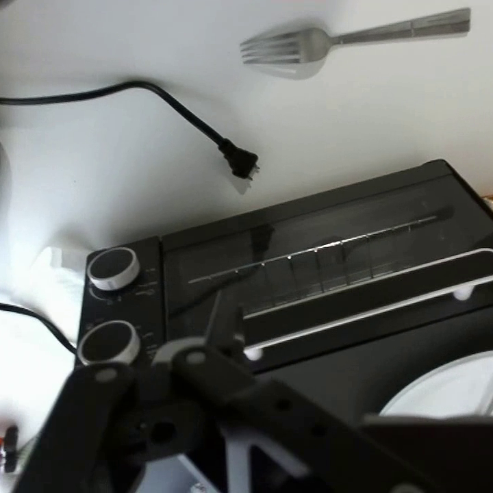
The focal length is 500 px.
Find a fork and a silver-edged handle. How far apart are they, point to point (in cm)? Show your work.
Fork: pixel (301, 46), depth ≈ 44.0 cm
Silver-edged handle: pixel (450, 22), depth ≈ 45.8 cm
Gap across the image ≈ 14.0 cm
Depth gap = 45.8 − 44.0 = 1.8 cm
Straight-line distance = √(gap across the image² + depth gap²) = √(14.0² + 1.8²) = 14.1 cm
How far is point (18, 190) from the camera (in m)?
0.46
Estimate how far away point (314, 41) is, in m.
0.44
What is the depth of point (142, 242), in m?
0.48
